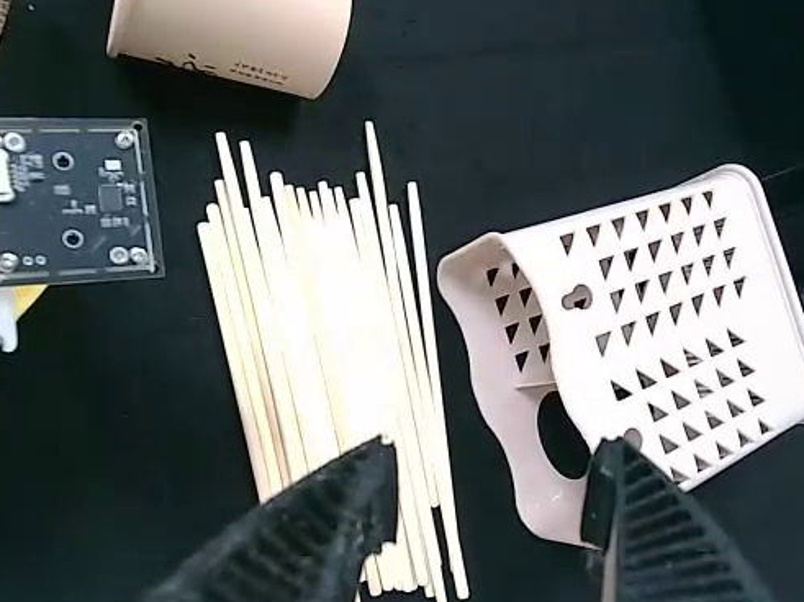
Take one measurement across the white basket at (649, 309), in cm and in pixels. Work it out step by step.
True size ~ 16.7 cm
Edges: (479, 407), (798, 301)
Size in pixels = sqrt((798 - 479)**2 + (407 - 301)**2) = 336 px
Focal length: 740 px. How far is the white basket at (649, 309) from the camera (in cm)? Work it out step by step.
Depth = focal length * true size / size in pixels = 740 * 16.7 / 336 = 36.8 cm
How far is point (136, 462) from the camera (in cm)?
30.6
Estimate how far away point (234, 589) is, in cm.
9.3
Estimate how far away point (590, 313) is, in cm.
32.2
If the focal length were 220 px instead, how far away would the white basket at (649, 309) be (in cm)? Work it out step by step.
Depth = focal length * true size / size in pixels = 220 * 16.7 / 336 = 10.9 cm
